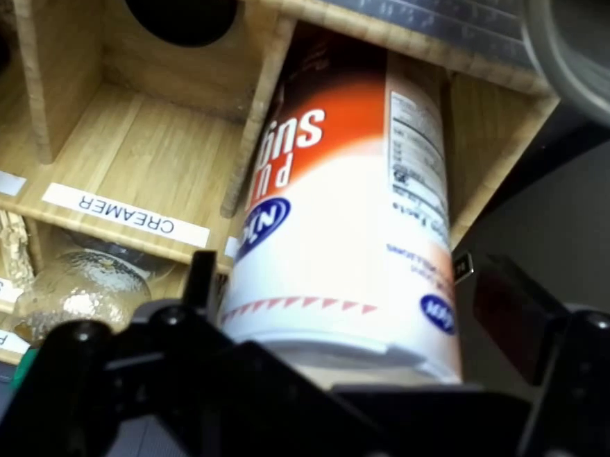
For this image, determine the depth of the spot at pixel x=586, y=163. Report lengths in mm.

261 millimeters

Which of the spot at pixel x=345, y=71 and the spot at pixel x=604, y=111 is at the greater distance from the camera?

the spot at pixel x=345, y=71

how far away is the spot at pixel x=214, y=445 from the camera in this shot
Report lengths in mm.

98 millimeters

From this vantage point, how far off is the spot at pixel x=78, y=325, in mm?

103 millimeters

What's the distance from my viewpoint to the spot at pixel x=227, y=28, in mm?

255 millimeters

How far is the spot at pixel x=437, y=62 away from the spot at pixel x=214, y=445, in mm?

147 millimeters

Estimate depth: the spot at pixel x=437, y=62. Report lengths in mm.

183 millimeters

